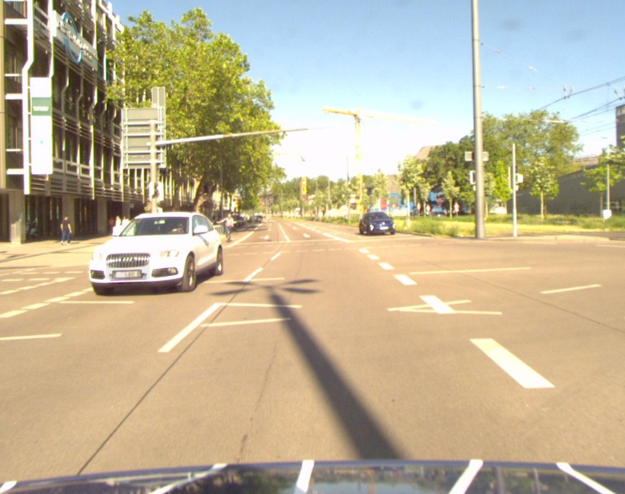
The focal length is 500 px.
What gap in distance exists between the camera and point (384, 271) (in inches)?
509

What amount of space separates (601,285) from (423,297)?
12.1 feet

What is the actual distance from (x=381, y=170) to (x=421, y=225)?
1787cm

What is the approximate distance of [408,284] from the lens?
1055 cm

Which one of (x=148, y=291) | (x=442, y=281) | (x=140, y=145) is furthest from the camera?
(x=140, y=145)

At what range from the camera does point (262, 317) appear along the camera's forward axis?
778 cm

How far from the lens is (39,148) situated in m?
26.0

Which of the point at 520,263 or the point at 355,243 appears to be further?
the point at 355,243

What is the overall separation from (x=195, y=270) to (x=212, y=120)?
26801 mm

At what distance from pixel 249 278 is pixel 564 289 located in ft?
23.5

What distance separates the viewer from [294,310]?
8.31 meters

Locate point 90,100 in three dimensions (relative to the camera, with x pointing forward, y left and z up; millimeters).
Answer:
(42240, 19280, 12716)

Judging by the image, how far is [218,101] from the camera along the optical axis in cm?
3463

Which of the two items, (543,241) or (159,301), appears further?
(543,241)

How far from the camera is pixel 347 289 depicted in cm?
1016

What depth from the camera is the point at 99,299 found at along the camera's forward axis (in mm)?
9685

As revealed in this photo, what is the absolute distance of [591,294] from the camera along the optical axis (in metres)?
8.84

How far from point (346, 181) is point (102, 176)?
118 feet

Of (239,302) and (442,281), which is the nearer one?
(239,302)

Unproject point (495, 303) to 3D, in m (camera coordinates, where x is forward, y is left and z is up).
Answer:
(8.24, -2.99, -0.91)

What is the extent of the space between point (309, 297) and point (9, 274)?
11.6 meters

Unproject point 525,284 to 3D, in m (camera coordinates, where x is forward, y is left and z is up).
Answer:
(10.12, -4.30, -0.73)

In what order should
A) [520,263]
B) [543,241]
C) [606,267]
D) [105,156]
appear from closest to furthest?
1. [606,267]
2. [520,263]
3. [543,241]
4. [105,156]
